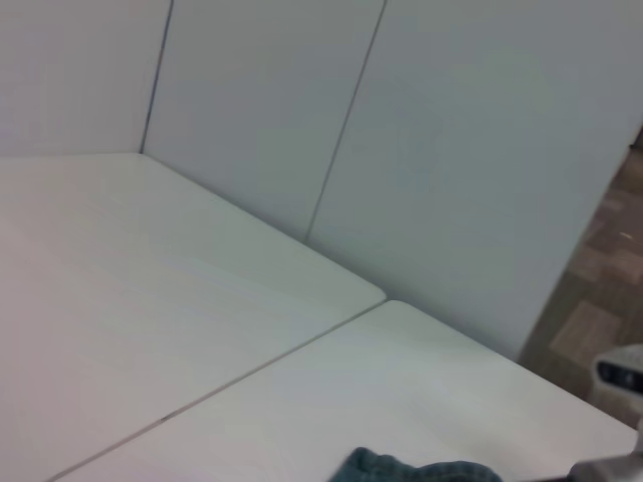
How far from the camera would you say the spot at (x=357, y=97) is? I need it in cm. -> 92.9
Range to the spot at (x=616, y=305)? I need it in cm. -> 328.5
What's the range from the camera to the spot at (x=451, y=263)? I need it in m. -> 0.913
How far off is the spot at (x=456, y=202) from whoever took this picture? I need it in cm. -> 88.9
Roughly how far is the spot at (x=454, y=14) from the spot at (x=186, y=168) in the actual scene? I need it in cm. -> 54.1
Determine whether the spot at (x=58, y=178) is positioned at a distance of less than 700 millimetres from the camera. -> no
